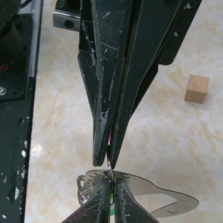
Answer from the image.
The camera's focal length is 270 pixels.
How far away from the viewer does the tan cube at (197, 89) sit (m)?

about 0.398m

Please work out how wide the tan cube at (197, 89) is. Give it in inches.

about 1.2in

